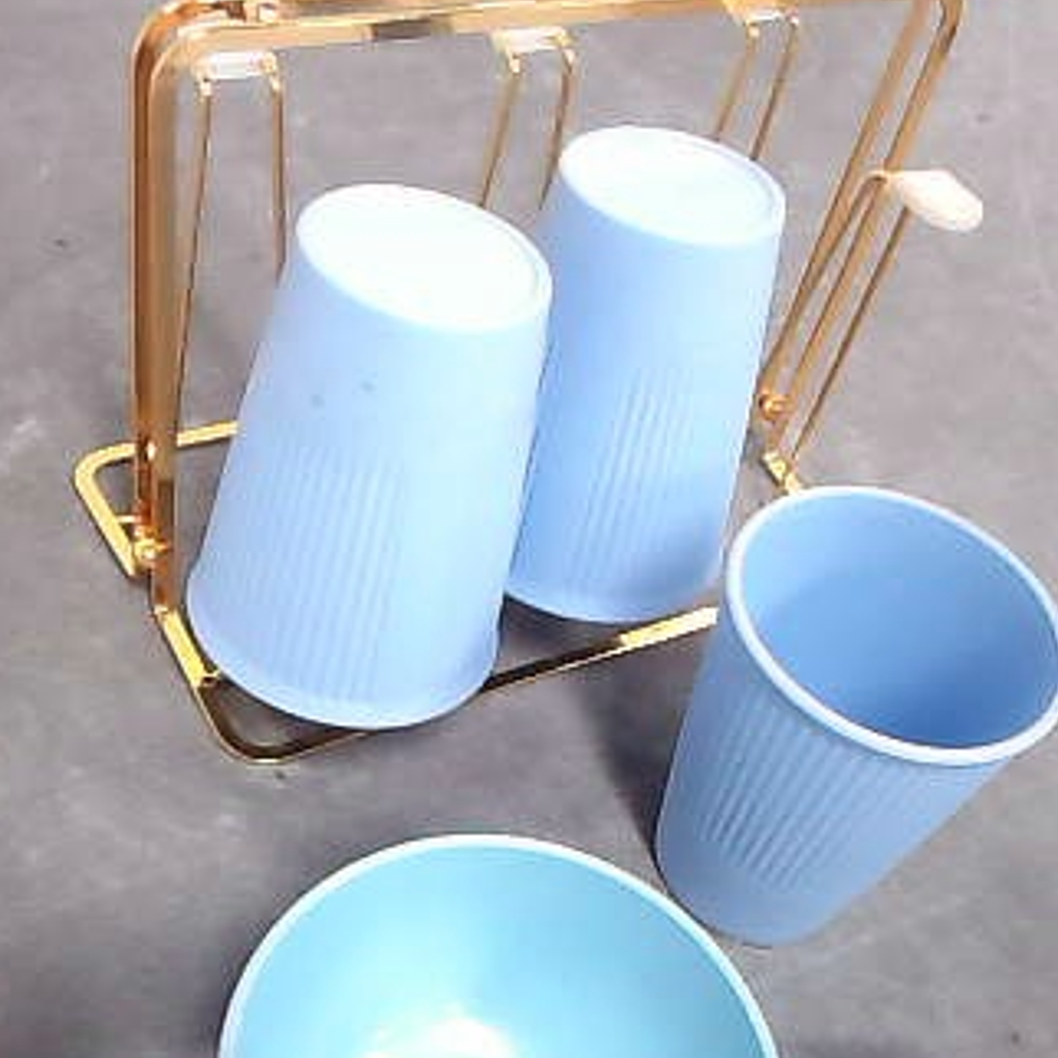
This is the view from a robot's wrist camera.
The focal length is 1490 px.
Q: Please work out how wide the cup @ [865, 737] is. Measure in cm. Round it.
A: 8 cm
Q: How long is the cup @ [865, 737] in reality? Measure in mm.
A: 119 mm
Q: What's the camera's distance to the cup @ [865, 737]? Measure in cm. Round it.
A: 32 cm
